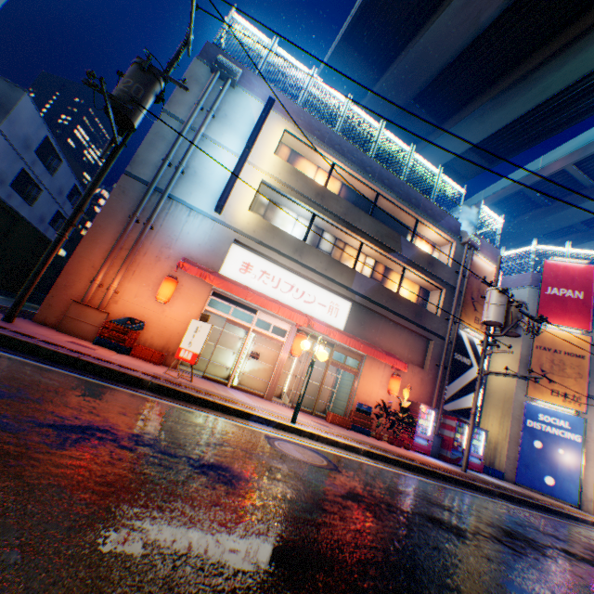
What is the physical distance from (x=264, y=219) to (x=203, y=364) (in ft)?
22.7

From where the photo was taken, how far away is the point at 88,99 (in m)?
67.7

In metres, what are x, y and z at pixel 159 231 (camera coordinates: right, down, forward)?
(-5.00, -2.38, 10.78)

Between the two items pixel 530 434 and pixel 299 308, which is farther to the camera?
pixel 530 434

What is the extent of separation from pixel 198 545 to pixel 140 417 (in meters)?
2.71

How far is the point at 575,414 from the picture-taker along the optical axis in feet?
52.7

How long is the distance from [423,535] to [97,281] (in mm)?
10436

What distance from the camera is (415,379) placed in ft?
48.1

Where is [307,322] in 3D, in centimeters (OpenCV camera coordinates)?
(42, 100, 1159)

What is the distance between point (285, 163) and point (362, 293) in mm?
6860

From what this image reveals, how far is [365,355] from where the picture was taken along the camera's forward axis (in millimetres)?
13719

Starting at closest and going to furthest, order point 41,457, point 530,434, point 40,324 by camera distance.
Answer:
point 41,457 → point 40,324 → point 530,434

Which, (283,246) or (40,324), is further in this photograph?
(283,246)

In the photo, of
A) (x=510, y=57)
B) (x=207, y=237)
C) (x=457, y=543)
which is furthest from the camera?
(x=510, y=57)

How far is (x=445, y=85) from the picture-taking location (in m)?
23.1

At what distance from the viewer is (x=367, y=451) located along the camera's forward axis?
7.87 meters

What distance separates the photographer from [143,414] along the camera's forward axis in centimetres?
426

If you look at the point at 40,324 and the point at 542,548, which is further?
the point at 40,324

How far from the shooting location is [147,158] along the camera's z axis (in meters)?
10.9

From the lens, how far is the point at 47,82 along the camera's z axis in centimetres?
6384

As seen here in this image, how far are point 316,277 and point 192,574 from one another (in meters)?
11.9

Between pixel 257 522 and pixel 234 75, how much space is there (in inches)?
588

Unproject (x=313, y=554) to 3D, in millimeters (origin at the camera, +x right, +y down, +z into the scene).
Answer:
(122, 1929, 2225)
